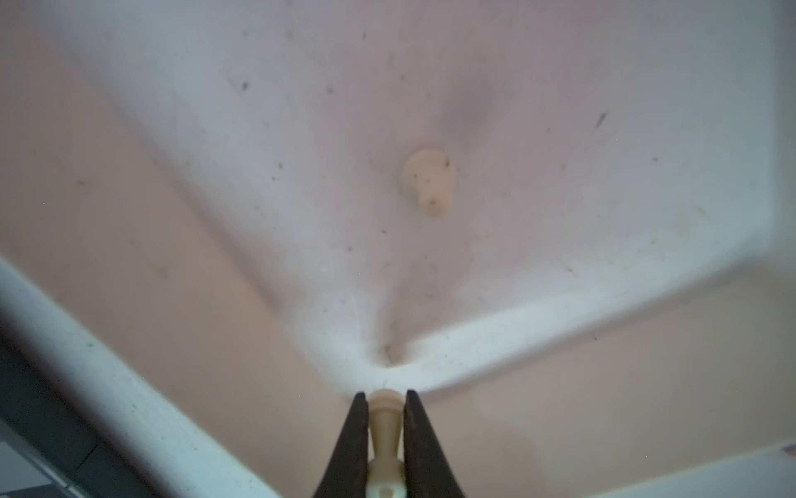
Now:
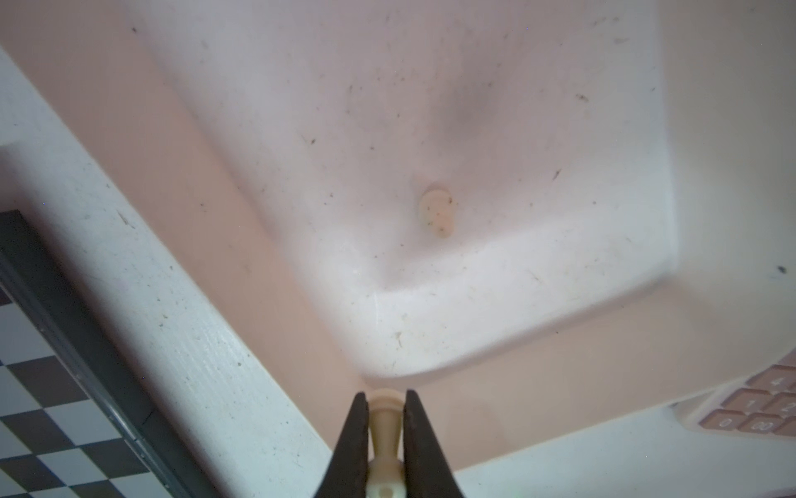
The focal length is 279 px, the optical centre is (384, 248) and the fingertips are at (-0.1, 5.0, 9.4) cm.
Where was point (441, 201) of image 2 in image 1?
[432, 164]
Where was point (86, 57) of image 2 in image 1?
out of view
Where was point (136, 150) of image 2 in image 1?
out of view
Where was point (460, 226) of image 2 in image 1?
[463, 201]
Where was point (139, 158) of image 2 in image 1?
out of view
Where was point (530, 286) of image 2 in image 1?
[560, 279]
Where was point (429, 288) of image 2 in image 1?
[423, 287]
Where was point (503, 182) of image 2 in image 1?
[522, 135]
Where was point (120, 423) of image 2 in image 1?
[45, 471]
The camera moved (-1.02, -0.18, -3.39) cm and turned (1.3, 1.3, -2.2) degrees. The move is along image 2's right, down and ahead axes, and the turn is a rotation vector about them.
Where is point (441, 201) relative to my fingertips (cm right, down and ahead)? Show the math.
In image 1: (432, 164)
Lens distortion: small
With the camera's turn undone = (432, 164) rotated by (-1.3, -1.3, 2.2) degrees = (428, 173)
Shift in y = 173 − 201 = -28 px
Pixels from centre = 173 − 248 = -75 px
Depth = (focal length × move down − pixels from centre × move ahead) / shift = (279 × (-0.18) − (-75) × (-3.39)) / (-28) = (-50.22 − 254.25) / (-28) = -304.47 / (-28) = 10.9 cm
Right of the camera = (x − centre x) × depth / focal length = (441 − 384) × 10.9 / 279 = 2.2 cm
Down from the camera = (y − centre y) × depth / focal length = (201 − 248) × 10.9 / 279 = -1.8 cm
From the fingertips = (right, down, depth) − fingertips = (2.2, -1.8, 10.9) − (-0.1, 5.0, 9.4) = (2.3, -6.8, 1.5) cm
Between the fingers? no
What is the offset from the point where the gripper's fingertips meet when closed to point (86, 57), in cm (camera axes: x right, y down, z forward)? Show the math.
In image 1: out of view, so can't triangulate
Depth by eye ≈ 8.4 cm
Right of the camera ≈ -9.0 cm
Down from the camera ≈ -5.4 cm
From the fingertips = (right, down, depth) − fingertips = (-9.0, -5.4, 8.4) − (-0.1, 5.0, 9.4) = (-8.9, -10.4, -1.0) cm
Between the fingers? no
